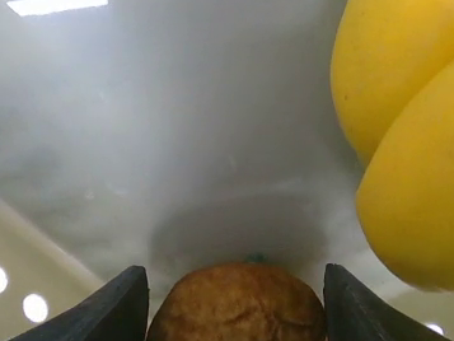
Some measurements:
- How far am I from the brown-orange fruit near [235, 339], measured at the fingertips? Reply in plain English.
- Roughly 1.0 inches.
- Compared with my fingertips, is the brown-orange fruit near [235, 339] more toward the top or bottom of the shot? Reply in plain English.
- The brown-orange fruit near [235, 339] is closer to the bottom edge than the fingertips.
